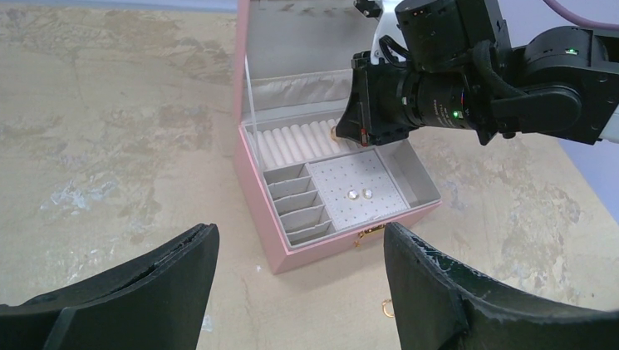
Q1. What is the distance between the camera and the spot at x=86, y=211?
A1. Roughly 0.418m.

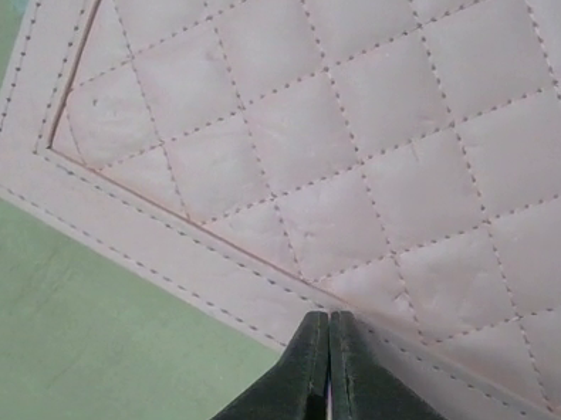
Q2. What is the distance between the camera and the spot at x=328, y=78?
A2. Roughly 0.149m.

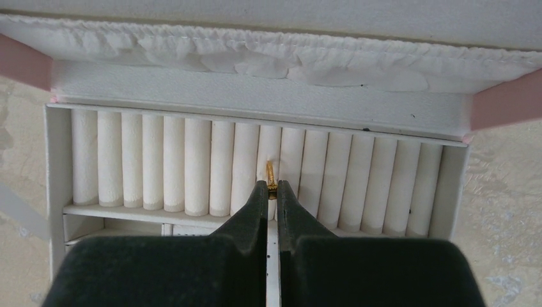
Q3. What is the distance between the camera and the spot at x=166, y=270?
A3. Roughly 0.032m.

